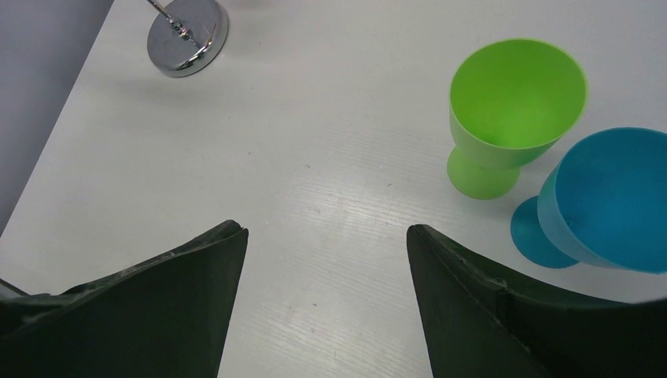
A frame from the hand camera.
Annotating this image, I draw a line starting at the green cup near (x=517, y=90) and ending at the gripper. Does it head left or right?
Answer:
left
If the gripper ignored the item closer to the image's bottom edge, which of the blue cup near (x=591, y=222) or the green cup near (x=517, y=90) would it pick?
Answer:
the green cup
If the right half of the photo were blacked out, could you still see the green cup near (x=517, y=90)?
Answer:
no
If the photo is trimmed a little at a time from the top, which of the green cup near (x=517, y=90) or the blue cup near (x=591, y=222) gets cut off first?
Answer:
the green cup
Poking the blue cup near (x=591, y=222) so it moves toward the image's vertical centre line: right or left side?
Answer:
right
